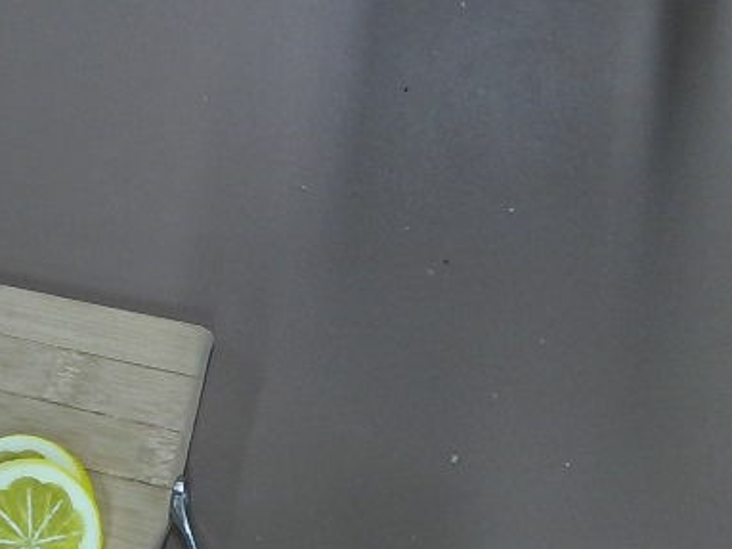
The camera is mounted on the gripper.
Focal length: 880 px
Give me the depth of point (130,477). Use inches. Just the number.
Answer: 13.3
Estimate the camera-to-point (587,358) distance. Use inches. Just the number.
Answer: 14.1
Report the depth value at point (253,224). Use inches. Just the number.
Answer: 14.7
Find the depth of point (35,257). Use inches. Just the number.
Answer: 14.7
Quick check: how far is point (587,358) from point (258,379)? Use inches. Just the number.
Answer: 5.2
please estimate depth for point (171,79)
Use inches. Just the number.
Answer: 15.2
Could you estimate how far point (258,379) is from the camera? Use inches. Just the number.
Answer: 14.2
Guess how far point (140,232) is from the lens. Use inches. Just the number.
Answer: 14.7
